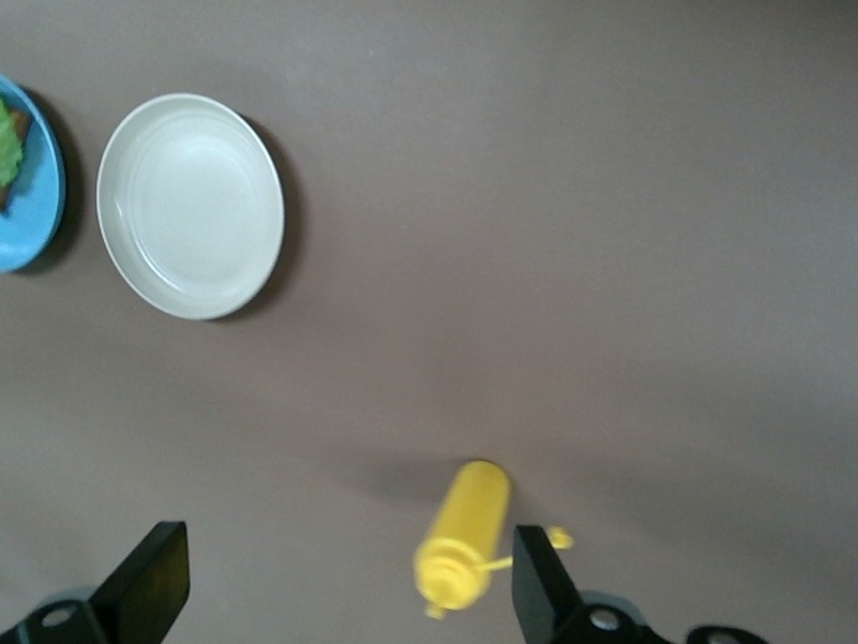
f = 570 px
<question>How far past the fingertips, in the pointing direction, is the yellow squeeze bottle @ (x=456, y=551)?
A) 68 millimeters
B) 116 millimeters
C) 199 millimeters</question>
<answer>C) 199 millimeters</answer>
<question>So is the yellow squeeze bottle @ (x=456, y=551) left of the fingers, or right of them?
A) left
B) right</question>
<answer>B) right</answer>
